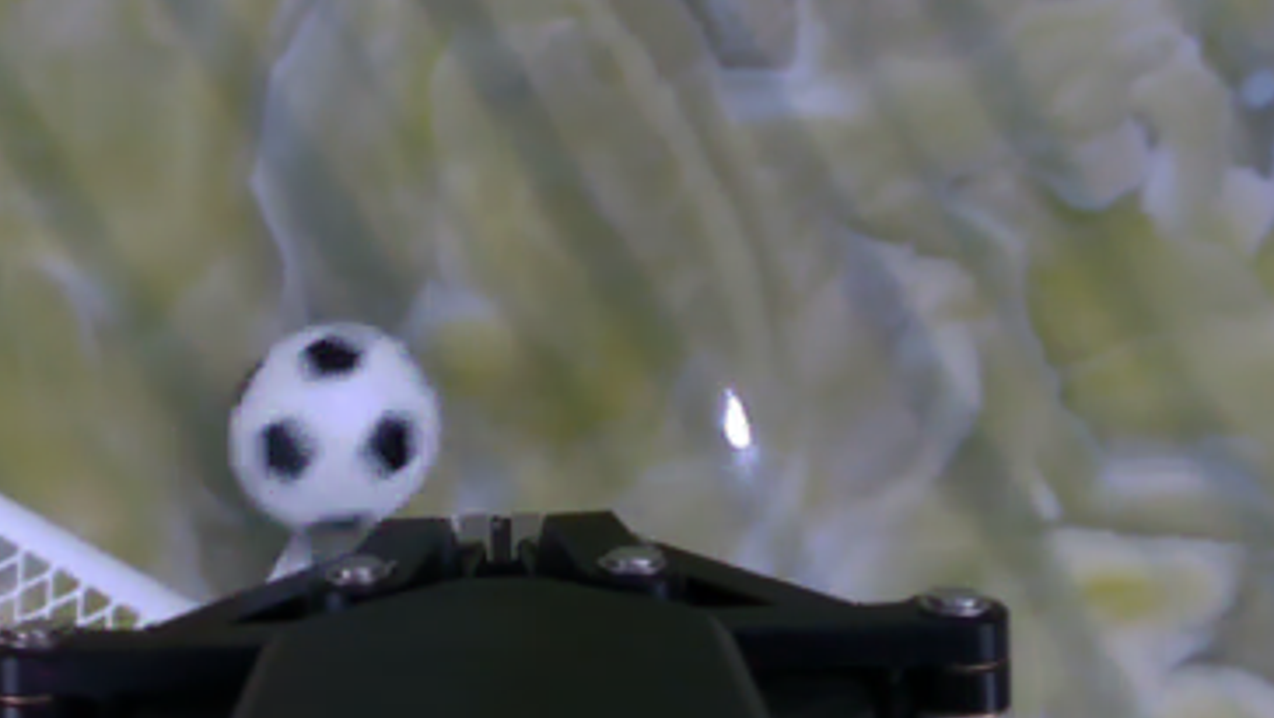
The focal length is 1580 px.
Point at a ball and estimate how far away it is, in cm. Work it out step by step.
Position in the image: (334, 418)
Endpoints: (232, 425), (439, 425)
Span in pixels = 439 - 232 = 207 px
Actual span: about 3.6 cm
Depth = focal length * actual span / span in pixels = 1580 * 3.6 / 207 = 27.5 cm
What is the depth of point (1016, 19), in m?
0.293
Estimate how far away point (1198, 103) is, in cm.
29.5
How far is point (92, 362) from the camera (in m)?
0.294
